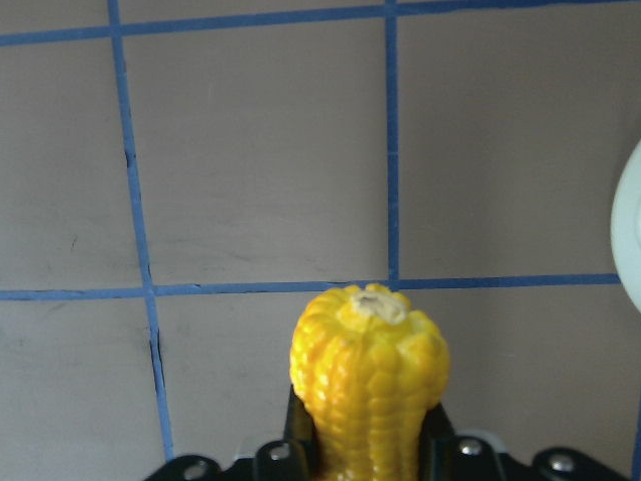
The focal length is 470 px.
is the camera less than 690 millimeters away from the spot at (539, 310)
Yes
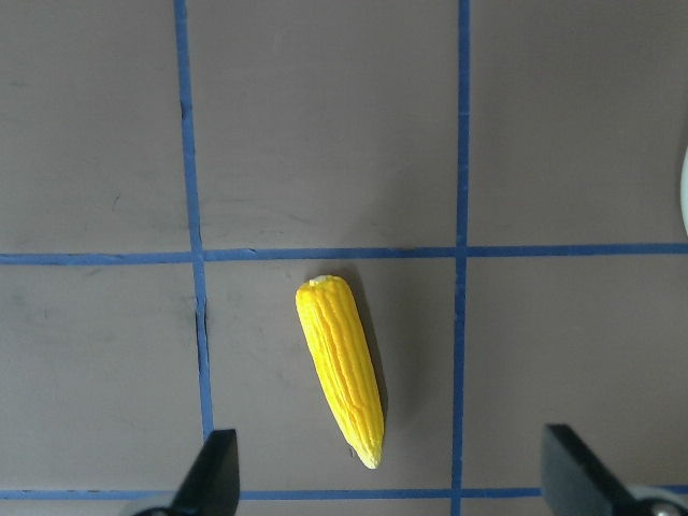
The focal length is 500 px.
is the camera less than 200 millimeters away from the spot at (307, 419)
No
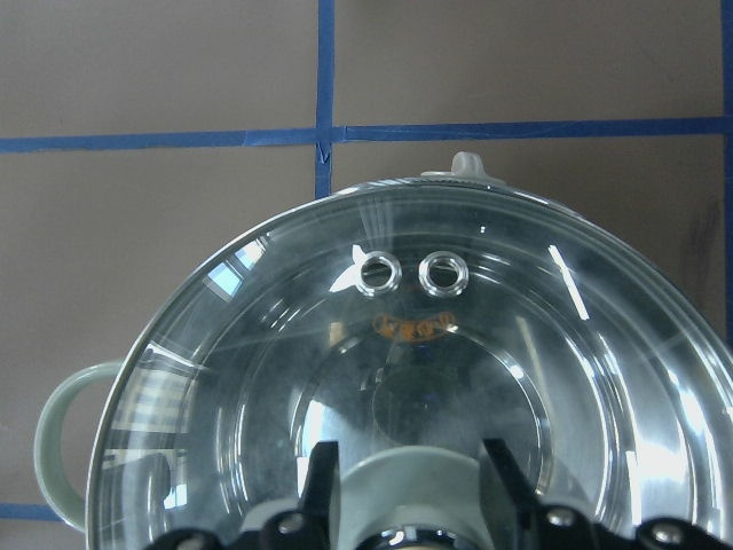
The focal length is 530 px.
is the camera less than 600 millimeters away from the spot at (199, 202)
Yes
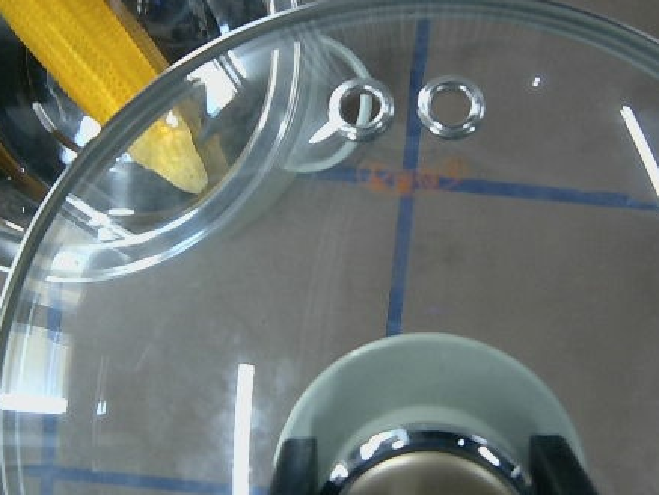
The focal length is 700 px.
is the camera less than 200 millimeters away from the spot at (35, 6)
No
